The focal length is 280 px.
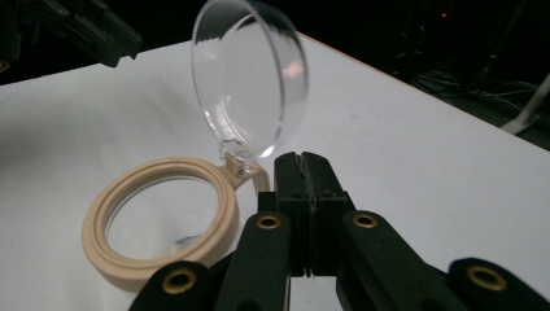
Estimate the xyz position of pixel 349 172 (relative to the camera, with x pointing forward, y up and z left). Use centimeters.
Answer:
(29.1, -1.8, -7.7)

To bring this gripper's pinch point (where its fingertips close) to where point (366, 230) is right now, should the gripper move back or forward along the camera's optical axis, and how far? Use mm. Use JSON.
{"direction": "back", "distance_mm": 47}

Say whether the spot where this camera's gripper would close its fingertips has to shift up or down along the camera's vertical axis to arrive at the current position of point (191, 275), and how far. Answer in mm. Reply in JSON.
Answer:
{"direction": "down", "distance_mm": 18}

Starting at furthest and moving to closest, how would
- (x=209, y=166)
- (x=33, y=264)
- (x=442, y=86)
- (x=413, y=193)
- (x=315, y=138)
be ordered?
(x=442, y=86)
(x=315, y=138)
(x=413, y=193)
(x=33, y=264)
(x=209, y=166)

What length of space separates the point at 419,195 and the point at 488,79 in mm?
1769

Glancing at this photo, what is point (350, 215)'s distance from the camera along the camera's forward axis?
0.233 ft

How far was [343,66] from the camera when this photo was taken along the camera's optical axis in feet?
1.513

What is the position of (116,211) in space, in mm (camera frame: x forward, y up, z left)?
(165, -33, 93)

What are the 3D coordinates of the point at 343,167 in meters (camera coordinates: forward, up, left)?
(0.297, -0.013, -0.072)

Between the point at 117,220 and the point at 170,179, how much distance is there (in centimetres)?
10.8

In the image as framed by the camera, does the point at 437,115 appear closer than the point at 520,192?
No

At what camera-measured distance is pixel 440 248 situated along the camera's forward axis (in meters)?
0.231

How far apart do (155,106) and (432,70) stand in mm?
1878

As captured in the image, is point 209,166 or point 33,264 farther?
point 33,264

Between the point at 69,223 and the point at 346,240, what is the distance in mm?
273

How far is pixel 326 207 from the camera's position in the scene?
76 millimetres

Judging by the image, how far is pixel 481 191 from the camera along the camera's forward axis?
0.904ft

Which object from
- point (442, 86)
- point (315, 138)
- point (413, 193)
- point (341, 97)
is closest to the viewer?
point (413, 193)

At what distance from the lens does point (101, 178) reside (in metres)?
0.287

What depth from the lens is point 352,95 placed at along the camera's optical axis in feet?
1.308

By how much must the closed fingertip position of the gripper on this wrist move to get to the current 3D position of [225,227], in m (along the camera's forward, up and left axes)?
(0.033, -0.031, 0.034)

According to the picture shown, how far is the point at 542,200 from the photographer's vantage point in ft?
0.881

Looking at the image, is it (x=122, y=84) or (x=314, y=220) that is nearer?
(x=314, y=220)

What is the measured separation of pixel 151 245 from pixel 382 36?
1667 millimetres

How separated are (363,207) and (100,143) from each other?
11.76 inches

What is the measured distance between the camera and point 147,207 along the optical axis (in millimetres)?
260

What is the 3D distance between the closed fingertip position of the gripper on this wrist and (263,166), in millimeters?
188
